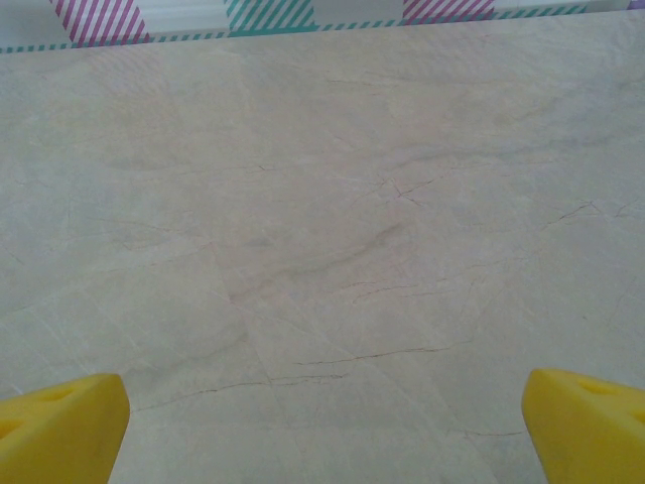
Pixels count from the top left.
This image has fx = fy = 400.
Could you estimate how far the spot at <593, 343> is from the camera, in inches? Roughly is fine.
6 inches.

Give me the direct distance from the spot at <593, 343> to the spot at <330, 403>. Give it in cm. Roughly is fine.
Just about 11 centimeters.

